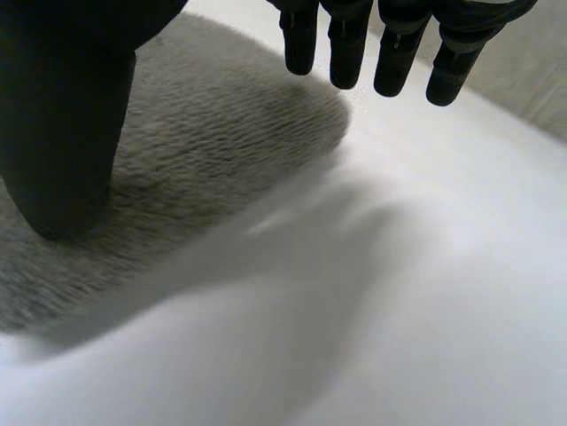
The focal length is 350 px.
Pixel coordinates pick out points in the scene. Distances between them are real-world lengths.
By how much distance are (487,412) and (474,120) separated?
0.396m

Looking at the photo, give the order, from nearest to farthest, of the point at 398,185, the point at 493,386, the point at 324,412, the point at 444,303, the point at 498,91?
the point at 324,412
the point at 493,386
the point at 444,303
the point at 398,185
the point at 498,91

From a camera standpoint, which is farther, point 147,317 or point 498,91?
point 498,91

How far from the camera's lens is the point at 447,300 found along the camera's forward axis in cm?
17.5

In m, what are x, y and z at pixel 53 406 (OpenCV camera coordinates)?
(-0.065, 0.056, 0.098)

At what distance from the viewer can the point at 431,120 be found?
0.381 m

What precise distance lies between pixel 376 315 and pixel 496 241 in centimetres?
12.9

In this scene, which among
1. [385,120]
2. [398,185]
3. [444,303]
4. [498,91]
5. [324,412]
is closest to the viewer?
[324,412]

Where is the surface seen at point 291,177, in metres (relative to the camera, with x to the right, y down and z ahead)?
(0.007, -0.020, 0.215)

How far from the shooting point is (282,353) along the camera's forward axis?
5.06 inches

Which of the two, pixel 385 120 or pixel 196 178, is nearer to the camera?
pixel 196 178

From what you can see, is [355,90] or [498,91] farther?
[498,91]

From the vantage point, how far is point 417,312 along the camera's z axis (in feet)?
0.535

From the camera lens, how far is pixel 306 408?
11.6 centimetres

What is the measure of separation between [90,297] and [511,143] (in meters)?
0.462

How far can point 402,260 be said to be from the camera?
0.188 m

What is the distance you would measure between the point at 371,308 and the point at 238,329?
0.205ft

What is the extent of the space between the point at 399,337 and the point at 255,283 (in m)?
0.066

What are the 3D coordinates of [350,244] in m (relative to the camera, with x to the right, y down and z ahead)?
(0.037, 0.018, 0.185)

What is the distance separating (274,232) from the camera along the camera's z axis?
0.175m

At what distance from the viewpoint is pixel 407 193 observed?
9.54 inches

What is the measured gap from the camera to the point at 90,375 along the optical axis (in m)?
0.106

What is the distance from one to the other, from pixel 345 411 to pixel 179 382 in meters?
0.057
